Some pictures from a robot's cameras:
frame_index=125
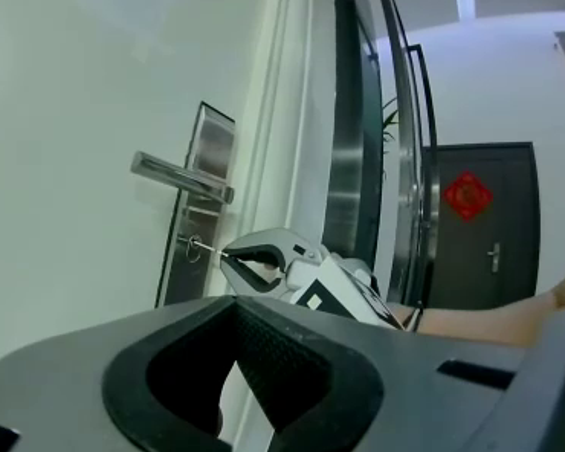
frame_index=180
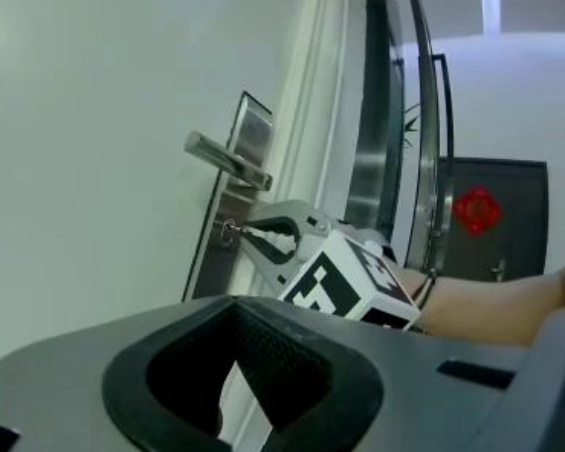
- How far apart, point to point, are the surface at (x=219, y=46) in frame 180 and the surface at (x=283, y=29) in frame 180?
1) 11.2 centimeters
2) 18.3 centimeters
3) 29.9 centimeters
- 2
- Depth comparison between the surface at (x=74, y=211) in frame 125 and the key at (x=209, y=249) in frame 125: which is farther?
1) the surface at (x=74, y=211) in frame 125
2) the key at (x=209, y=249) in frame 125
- 2
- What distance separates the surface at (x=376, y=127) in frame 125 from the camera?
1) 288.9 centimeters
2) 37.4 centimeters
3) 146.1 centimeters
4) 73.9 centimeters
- 4
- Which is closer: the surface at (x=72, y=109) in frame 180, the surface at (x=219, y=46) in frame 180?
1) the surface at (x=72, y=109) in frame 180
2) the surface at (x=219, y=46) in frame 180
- 1
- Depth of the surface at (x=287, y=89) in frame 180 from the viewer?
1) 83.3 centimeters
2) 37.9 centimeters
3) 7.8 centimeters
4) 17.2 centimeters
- 2
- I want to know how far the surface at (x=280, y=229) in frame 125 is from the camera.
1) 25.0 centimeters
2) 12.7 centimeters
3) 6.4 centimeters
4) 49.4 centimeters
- 1
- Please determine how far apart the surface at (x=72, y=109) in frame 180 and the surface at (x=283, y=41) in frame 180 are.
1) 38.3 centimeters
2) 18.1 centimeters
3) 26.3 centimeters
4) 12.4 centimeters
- 1
